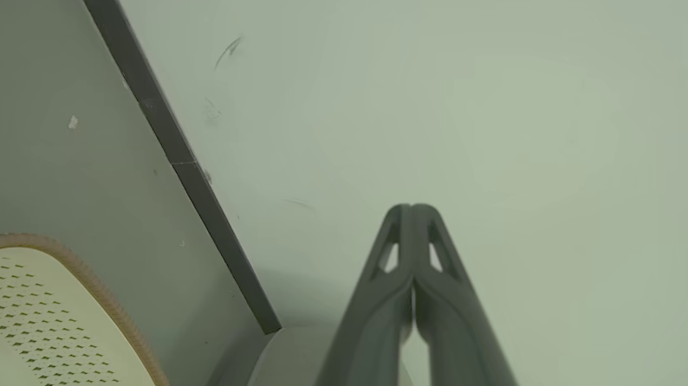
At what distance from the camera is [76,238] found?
1.859ft

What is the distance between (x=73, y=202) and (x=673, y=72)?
29.12 inches

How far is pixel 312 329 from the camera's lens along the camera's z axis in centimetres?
74.1

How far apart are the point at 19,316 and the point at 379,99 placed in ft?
1.438

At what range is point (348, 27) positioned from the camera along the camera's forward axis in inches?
20.19

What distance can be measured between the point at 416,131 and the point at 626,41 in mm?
282

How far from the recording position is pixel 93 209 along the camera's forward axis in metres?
0.591

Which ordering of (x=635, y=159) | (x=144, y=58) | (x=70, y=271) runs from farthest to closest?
(x=144, y=58), (x=635, y=159), (x=70, y=271)

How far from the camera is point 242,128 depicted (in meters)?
0.650

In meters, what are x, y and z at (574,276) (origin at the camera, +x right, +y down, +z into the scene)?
(0.374, 0.139, 0.649)

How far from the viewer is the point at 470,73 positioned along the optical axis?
0.503 metres

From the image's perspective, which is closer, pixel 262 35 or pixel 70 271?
pixel 70 271

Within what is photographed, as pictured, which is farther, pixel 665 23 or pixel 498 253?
pixel 498 253

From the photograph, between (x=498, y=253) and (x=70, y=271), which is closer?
(x=70, y=271)

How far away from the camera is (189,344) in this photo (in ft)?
2.418

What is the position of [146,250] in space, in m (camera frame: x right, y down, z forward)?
(-0.281, 0.081, 0.667)

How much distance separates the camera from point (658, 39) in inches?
16.32

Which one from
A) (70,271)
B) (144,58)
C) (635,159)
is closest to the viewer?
(70,271)

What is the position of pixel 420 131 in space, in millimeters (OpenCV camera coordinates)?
(105, -84, 573)

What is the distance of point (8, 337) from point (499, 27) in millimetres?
605

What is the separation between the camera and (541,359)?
789mm

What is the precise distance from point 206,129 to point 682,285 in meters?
0.780

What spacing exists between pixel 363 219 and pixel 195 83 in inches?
12.53
